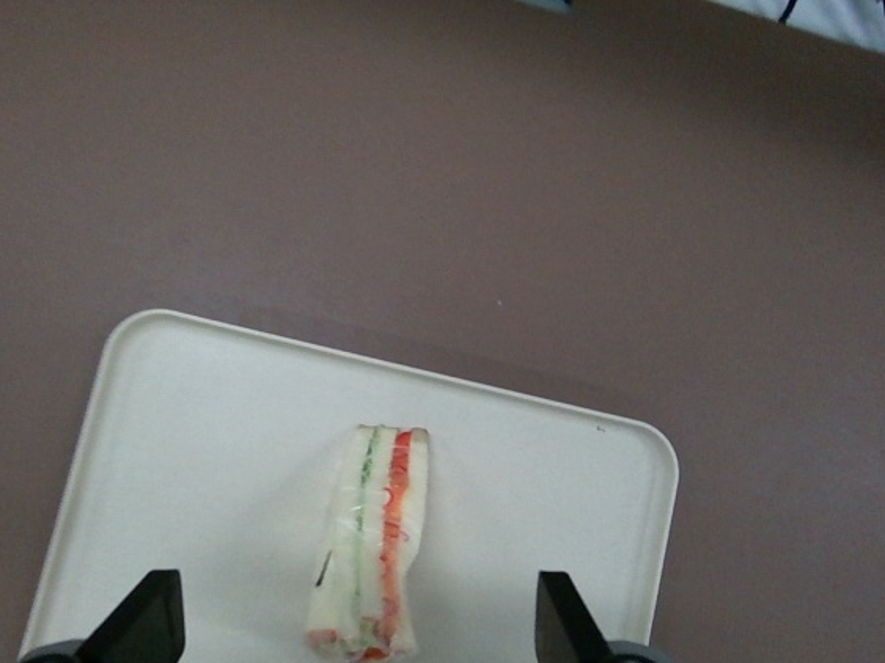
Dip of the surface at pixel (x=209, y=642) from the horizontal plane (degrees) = 1°
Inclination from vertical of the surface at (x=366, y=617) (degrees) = 77°
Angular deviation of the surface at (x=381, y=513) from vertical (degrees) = 72°
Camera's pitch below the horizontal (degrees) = 77°
